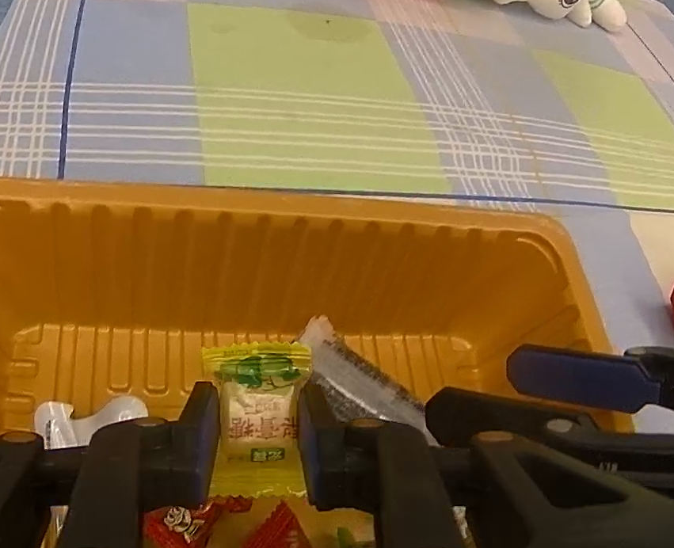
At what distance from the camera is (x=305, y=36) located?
396mm

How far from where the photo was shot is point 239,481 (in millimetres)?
143

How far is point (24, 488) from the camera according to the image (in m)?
0.08

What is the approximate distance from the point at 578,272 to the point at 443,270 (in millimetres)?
63

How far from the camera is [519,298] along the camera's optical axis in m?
0.27

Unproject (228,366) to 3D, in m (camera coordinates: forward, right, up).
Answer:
(0.156, -0.029, -0.025)

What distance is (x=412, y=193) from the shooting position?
0.34m

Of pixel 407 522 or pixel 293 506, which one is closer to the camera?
pixel 407 522

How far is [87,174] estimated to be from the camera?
11.03 inches

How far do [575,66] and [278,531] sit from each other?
475 mm

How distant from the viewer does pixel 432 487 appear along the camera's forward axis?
8.2cm

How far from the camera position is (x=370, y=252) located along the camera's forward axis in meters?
0.24

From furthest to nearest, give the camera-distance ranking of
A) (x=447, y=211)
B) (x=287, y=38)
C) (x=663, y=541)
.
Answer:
(x=287, y=38)
(x=447, y=211)
(x=663, y=541)

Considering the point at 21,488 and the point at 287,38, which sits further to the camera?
the point at 287,38

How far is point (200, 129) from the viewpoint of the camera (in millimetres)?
318

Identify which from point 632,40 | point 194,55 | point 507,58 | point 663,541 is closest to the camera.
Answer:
point 663,541

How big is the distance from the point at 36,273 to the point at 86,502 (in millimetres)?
167

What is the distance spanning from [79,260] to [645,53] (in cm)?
62.8

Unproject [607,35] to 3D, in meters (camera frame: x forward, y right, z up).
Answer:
(0.563, 0.305, 0.255)

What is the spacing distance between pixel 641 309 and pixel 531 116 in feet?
0.55

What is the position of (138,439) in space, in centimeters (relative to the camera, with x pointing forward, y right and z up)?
(9.5, -3.4, -2.9)

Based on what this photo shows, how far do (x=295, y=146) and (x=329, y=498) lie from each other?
0.26 m

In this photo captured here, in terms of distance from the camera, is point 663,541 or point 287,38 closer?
point 663,541
